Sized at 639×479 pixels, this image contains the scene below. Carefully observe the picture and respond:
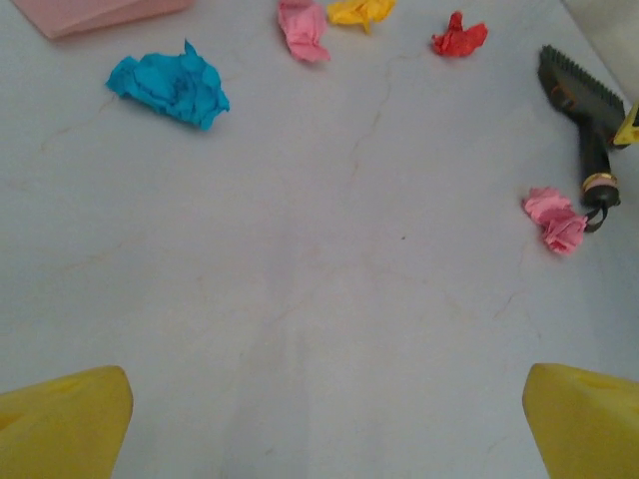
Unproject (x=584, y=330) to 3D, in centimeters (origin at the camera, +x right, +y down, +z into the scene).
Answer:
(21.7, 7.5, 31.9)

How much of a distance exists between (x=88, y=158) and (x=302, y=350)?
15.3 centimetres

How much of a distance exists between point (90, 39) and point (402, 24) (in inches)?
11.77

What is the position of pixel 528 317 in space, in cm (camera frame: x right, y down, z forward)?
(15.9, 6.0, 29.8)

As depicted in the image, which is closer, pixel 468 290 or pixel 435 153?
pixel 468 290

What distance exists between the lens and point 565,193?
40.0 cm

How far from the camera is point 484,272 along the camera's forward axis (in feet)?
0.978

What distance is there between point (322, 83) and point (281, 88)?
4.0cm

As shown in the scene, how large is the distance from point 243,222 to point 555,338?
0.253 m

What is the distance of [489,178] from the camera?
1.157 ft

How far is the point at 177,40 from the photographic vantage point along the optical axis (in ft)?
0.875

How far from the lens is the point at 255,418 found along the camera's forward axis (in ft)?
0.614

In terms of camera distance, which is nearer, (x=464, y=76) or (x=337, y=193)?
(x=337, y=193)

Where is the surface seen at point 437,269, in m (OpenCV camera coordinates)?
(0.084, 0.022, 0.279)

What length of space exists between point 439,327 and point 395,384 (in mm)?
53

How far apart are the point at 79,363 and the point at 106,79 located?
163 millimetres

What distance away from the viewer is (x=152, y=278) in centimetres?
19.4

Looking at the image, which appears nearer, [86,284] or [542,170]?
[86,284]

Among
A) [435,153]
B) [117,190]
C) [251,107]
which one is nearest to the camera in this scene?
[117,190]

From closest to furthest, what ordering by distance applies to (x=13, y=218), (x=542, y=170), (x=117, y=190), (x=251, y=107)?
(x=13, y=218) → (x=117, y=190) → (x=251, y=107) → (x=542, y=170)

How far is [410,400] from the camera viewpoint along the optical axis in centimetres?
22.6

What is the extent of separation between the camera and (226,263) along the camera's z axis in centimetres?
21.4

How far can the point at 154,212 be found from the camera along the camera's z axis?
20.9cm
